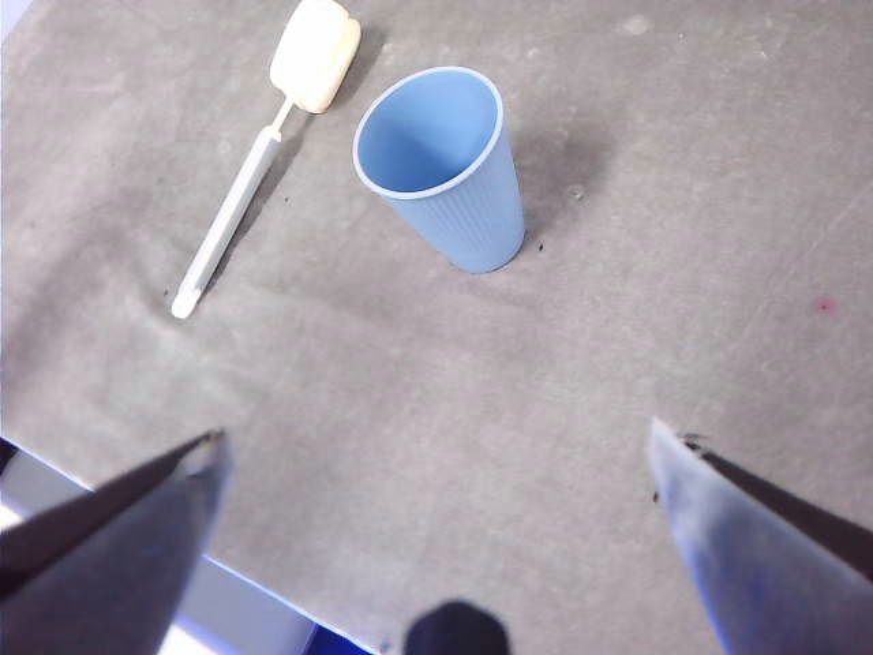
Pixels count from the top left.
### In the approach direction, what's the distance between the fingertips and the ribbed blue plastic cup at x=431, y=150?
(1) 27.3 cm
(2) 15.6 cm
1

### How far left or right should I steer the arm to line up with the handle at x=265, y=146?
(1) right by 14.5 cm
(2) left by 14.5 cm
2

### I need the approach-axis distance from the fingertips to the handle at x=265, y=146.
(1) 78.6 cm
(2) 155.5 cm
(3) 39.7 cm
3

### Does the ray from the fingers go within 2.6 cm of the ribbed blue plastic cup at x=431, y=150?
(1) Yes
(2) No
2

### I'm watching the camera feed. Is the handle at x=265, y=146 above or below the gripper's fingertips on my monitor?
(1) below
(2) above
2

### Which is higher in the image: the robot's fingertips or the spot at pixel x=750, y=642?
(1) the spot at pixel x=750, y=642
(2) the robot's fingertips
2

